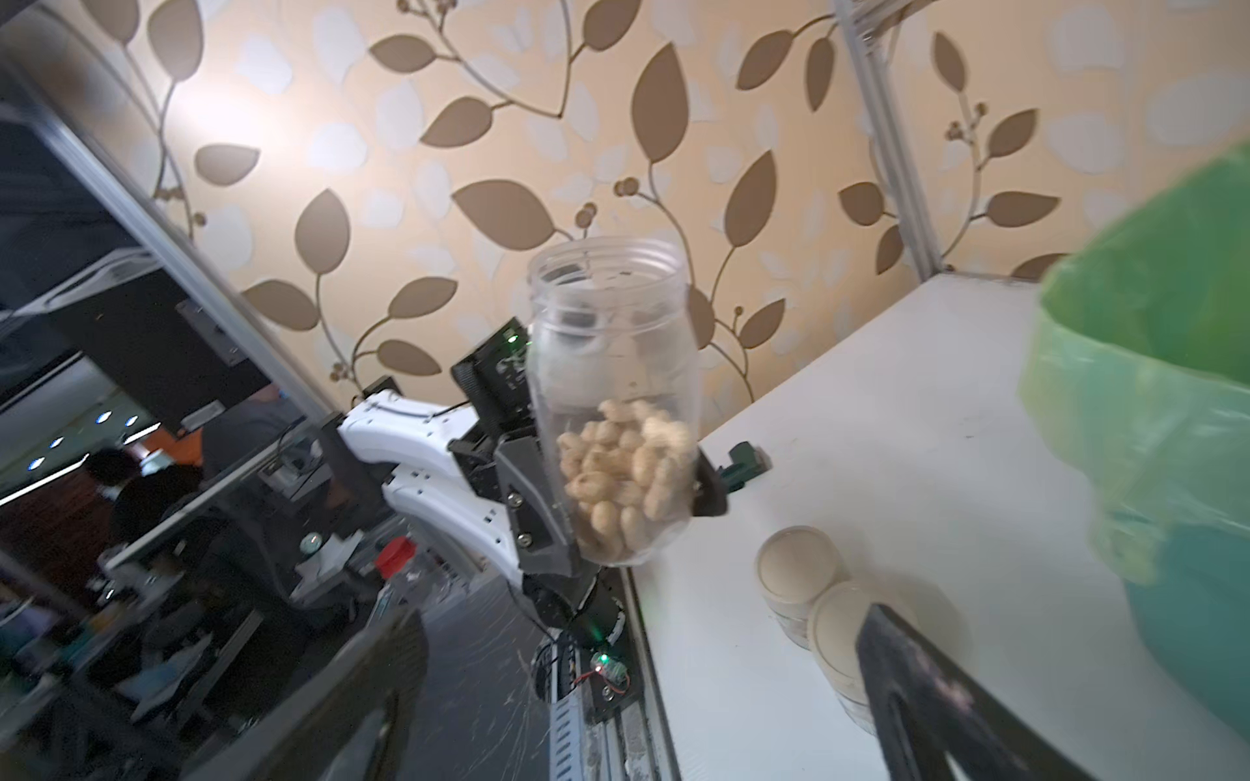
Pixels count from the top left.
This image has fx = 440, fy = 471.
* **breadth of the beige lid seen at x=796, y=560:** 7.3 cm
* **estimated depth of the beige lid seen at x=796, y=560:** 40.8 cm
